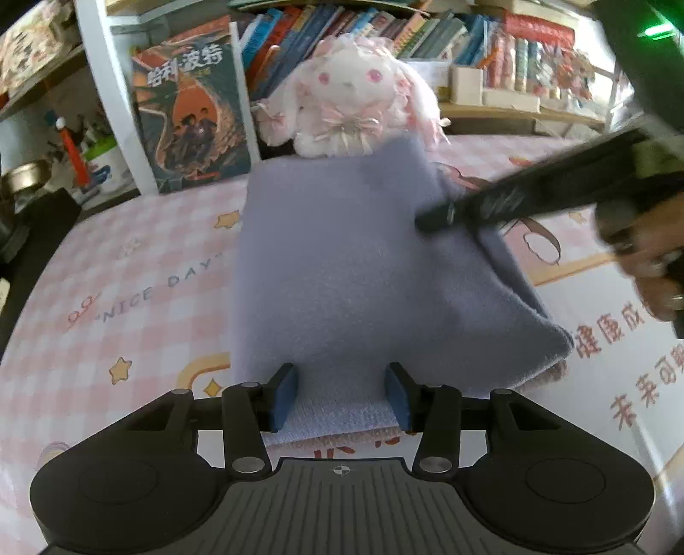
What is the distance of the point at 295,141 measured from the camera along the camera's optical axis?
39.6 centimetres

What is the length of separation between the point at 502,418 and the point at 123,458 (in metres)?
0.094

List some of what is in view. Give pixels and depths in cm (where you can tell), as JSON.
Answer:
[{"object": "white shelf post", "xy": [116, 98], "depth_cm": 30.6}, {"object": "upright book", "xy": [193, 115], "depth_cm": 34.4}, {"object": "lavender-grey knit garment", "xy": [342, 273]}, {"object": "pink checked tabletop", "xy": [128, 273], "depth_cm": 29.4}]

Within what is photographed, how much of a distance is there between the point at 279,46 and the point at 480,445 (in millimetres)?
543

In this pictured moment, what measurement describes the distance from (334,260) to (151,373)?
0.555 feet

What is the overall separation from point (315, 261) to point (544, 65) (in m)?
0.625

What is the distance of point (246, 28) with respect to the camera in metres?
0.346

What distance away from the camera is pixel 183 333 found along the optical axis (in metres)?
0.233

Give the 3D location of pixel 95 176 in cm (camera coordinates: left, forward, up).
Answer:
(45.5, 42.8, 21.7)

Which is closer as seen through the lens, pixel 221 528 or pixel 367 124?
pixel 221 528

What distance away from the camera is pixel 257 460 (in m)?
0.061

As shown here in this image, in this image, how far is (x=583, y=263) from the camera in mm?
239

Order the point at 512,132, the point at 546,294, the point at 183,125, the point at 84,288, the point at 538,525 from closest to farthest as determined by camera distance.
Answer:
the point at 538,525 < the point at 546,294 < the point at 84,288 < the point at 183,125 < the point at 512,132

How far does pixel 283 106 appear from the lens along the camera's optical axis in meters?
0.369

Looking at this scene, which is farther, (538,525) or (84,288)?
(84,288)

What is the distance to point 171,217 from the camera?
0.361 metres

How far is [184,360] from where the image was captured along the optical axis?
21.5 cm

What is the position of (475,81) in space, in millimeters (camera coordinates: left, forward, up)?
(-225, 420, 363)
